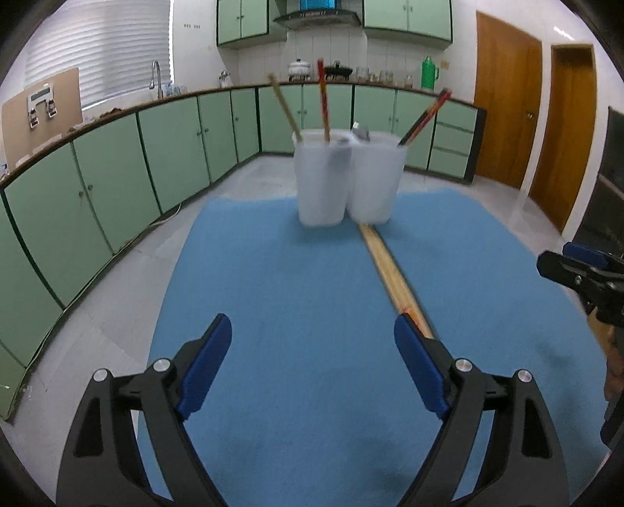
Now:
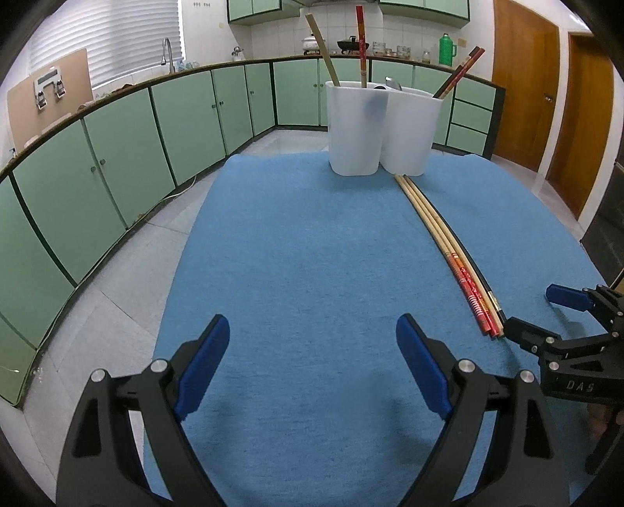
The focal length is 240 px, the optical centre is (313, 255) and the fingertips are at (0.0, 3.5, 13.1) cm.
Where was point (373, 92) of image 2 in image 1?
[335, 148]
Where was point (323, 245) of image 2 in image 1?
[284, 299]
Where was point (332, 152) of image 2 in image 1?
[299, 203]
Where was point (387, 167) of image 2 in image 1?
[353, 214]
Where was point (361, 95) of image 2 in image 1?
[324, 150]
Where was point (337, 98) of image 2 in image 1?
[301, 153]
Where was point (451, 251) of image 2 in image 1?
[404, 305]
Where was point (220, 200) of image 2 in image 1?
[198, 244]
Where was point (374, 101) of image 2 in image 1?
[337, 156]
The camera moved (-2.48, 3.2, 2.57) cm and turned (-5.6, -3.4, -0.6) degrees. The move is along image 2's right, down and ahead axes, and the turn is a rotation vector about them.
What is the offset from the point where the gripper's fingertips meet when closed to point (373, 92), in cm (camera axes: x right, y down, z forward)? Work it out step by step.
Same point in image 1: (335, 148)
Lens distortion: too large to triangulate
Depth ≈ 21.8 cm
Right of the camera ≈ 6.7 cm
Down from the camera ≈ -18.3 cm
From the fingertips = (right, down, depth) - fingertips = (6.7, -18.3, 21.8) - (0.0, 3.5, 13.1) = (6.7, -21.8, 8.7) cm
Between the fingers? no
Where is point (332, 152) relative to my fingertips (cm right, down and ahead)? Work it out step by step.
Same point in image 1: (299, 203)
Lens distortion: too large to triangulate
Depth ≈ 29.8 cm
Right of the camera ≈ 2.5 cm
Down from the camera ≈ -13.7 cm
From the fingertips = (right, down, depth) - fingertips = (2.5, -13.7, 29.8) - (0.0, 3.5, 13.1) = (2.5, -17.2, 16.7) cm
Between the fingers? no
